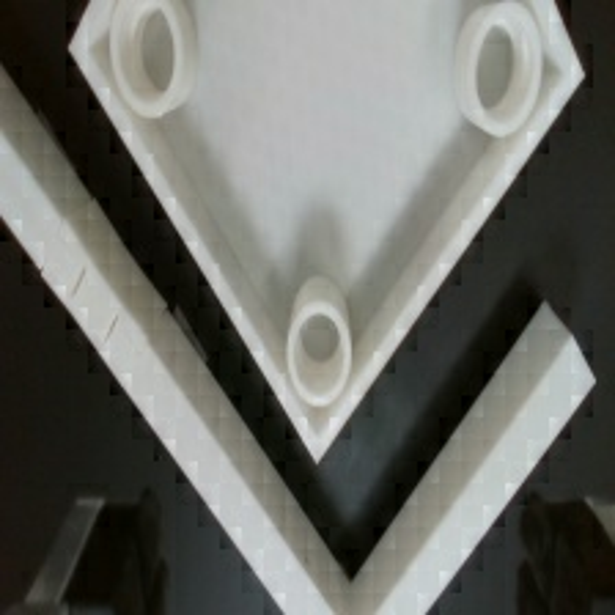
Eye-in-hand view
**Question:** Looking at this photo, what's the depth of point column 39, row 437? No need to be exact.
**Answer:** It's 260 millimeters away.

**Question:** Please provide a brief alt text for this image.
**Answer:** White pointed tray-like part and a V-shaped bar on a dark surface.

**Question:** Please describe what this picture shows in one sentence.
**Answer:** The picture shows a white, raised-edge part with three hollow round posts, beside a white V-shaped bar on a dark surface, with dark gripper fingers partly visible at the lower corners.

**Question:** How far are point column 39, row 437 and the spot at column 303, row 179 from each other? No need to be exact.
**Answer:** Around 181 millimeters.

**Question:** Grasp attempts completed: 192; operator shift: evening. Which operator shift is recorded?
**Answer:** The recorded operator shift is evening.

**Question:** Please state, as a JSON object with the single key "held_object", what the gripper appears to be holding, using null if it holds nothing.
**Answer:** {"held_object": null}

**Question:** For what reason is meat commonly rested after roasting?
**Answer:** Resting allows the meat to retain more of its juices when it is carved.

